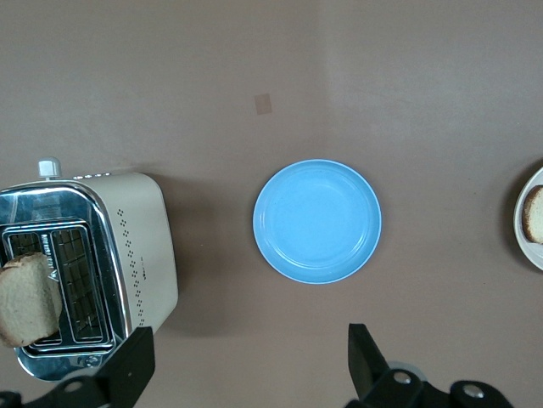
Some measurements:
**Which edge of the photo, left or right, is the bread slice @ [30, 301] farther from?**
Right.

**In a top-bottom mirrored copy of this photo, which side shows the bread slice @ [30, 301], left or right?**
Left.

